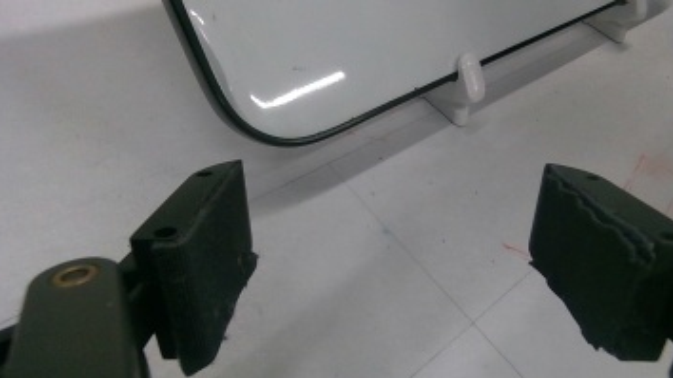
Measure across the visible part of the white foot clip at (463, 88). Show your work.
Real size ≈ 3.0 cm
Endpoints: (441, 113), (482, 68)
Size in pixels = √((482 - 441)² + (113 - 68)²) = 61 px
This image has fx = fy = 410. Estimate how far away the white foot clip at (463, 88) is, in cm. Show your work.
Depth = focal length × real size / size in pixels = 410 × 3.0 / 61 = 20.2 cm
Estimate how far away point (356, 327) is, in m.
0.15
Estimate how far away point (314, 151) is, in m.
0.19
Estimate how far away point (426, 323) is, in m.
0.15
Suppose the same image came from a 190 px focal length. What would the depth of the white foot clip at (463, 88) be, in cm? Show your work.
Depth = focal length × real size / size in pixels = 190 × 3.0 / 61 = 9.3 cm
